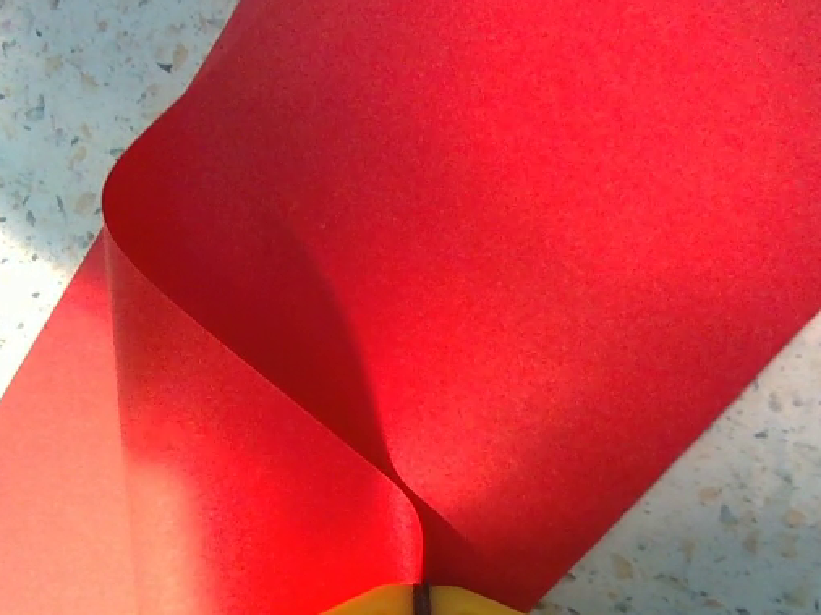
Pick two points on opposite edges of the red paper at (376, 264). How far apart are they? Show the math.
Actual size ≈ 9.6 cm
Edge pixels: (191, 87), (629, 506)
Apparent size = √((629 - 191)² + (506 - 87)²) = 606 px
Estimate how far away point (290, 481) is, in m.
0.10
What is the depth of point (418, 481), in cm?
9.5
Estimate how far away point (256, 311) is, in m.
0.10
